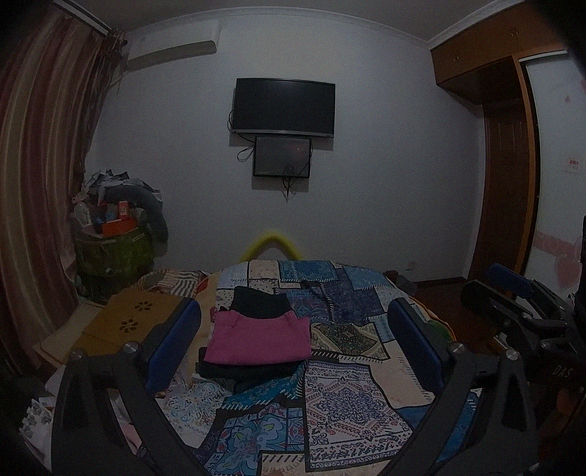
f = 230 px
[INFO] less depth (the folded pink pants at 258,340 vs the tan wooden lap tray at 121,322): the folded pink pants
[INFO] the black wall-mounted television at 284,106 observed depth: 1.42 m
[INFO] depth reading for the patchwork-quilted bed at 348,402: 0.34 m
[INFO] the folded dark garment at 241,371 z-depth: 0.44 m
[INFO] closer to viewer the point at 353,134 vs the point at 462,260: the point at 353,134
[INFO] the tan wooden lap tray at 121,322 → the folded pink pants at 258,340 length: 0.53 m
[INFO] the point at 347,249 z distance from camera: 1.81 m
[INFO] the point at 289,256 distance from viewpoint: 1.76 m
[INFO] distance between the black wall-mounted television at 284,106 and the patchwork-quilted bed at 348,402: 1.66 m
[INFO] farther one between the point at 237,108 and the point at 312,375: the point at 237,108
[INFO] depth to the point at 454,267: 2.02 m
